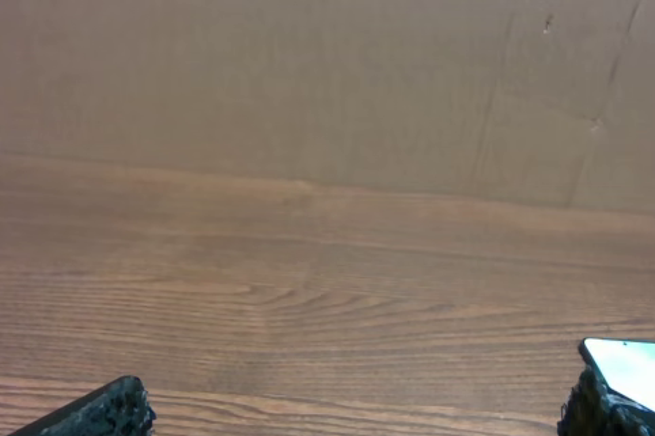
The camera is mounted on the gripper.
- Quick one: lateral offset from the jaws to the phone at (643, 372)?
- For the fingers to line up with the phone at (643, 372), the hand should shift 8.6 inches to the right.
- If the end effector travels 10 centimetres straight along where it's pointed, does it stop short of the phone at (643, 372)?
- Yes.
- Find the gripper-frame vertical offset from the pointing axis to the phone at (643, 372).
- The TCP, moving up or down in the gripper's own frame to center on the phone at (643, 372), needs to go 6.6 inches down.
